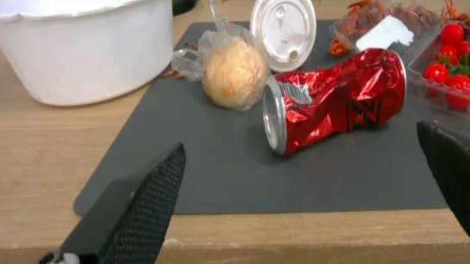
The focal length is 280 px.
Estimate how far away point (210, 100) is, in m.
0.34
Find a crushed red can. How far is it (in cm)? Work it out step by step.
Location: (309, 106)
Edges: (263, 119), (406, 79)
Apparent size = sqrt((406 - 263)**2 + (119 - 79)**2) = 148 px
True size ~ 14.0 cm
Distance from the camera = focal length * true size / apparent size = 280 * 14.0 / 148 = 26.5 cm
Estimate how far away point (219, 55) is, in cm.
32.2
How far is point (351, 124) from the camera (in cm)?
28.5
